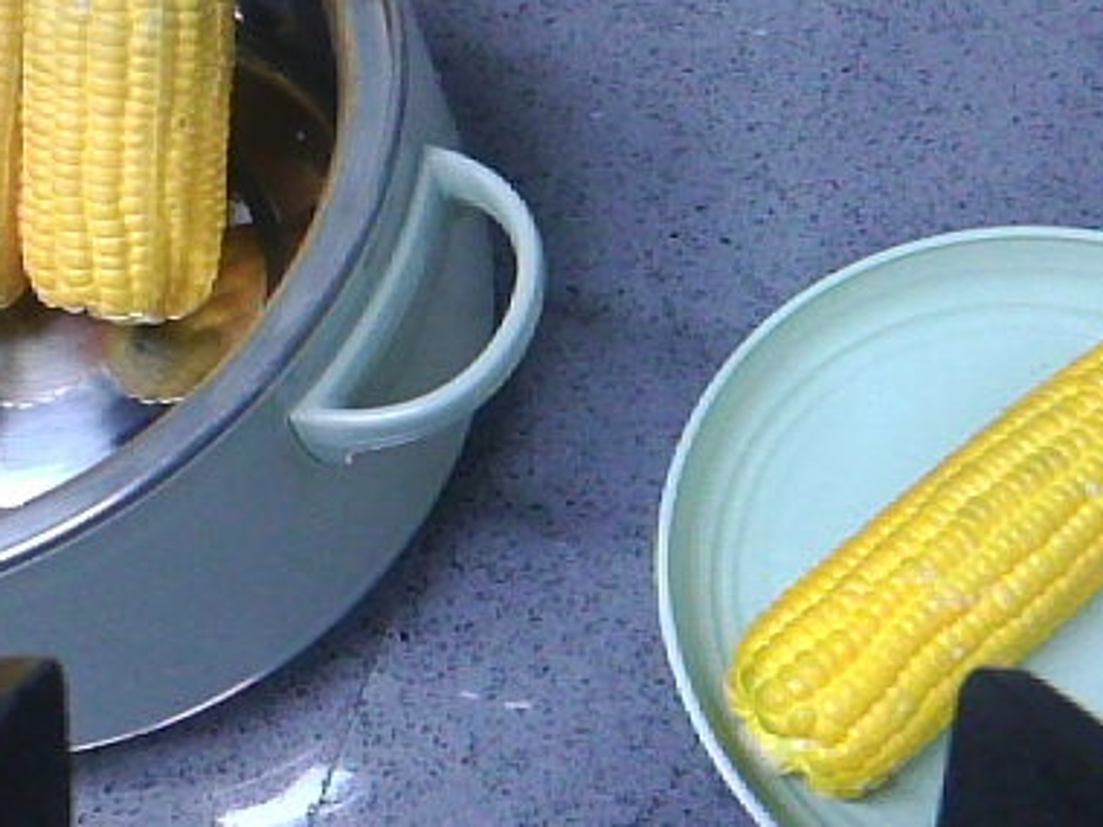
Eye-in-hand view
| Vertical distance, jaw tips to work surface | 26.6 cm |
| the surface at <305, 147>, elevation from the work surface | 6.6 cm |
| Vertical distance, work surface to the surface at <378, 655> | 0.0 cm |
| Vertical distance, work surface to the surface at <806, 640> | 5.2 cm |
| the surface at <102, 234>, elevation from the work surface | 9.9 cm |
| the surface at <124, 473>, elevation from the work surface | 13.2 cm |
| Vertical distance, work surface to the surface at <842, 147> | 0.0 cm |
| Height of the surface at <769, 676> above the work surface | 4.9 cm |
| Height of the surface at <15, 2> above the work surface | 12.7 cm |
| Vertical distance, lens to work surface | 38.6 cm |
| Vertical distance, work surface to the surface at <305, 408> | 12.3 cm |
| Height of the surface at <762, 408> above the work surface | 1.9 cm |
